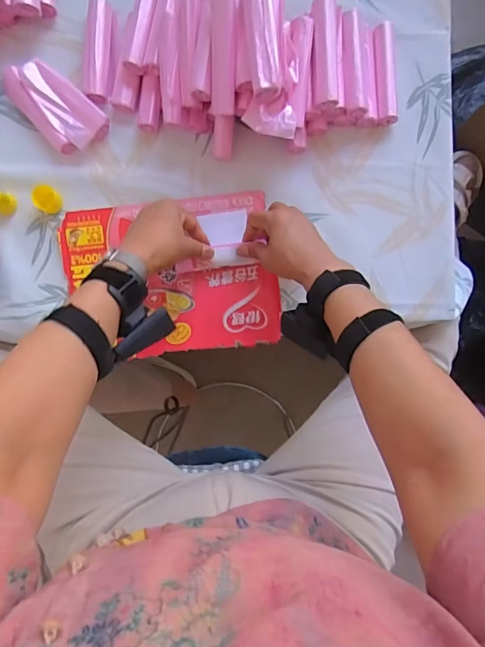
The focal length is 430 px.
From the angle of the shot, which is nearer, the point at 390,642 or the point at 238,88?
the point at 390,642

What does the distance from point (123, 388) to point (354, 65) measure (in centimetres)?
65.2

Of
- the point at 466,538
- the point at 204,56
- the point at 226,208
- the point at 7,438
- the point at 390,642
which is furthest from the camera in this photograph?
the point at 226,208

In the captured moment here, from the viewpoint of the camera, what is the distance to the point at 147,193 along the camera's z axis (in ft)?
1.888

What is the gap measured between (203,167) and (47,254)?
0.787 ft

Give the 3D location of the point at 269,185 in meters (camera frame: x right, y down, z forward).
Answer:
(0.037, -0.188, 0.585)

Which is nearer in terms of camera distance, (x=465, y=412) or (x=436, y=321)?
(x=465, y=412)

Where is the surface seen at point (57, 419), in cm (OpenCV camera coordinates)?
(-14.1, 7.3, 32.6)

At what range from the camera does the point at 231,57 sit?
485 millimetres

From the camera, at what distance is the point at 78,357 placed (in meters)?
0.346

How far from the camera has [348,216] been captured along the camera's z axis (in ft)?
1.920

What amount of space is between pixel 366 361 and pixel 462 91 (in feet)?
3.348

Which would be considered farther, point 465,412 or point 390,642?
point 465,412

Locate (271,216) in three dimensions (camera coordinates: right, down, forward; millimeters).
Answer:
(34, -126, 502)

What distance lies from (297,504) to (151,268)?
284mm

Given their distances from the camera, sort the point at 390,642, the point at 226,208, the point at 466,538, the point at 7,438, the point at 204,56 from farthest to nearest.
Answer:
the point at 226,208 → the point at 204,56 → the point at 7,438 → the point at 466,538 → the point at 390,642

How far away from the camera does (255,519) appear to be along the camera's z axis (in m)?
0.410

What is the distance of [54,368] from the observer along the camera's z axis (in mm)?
330

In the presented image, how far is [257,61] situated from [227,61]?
0.046 m

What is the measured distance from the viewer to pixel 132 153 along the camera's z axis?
0.569m

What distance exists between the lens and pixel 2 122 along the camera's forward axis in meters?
0.565

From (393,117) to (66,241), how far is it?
1.508 ft

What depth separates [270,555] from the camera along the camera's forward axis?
28.1 centimetres
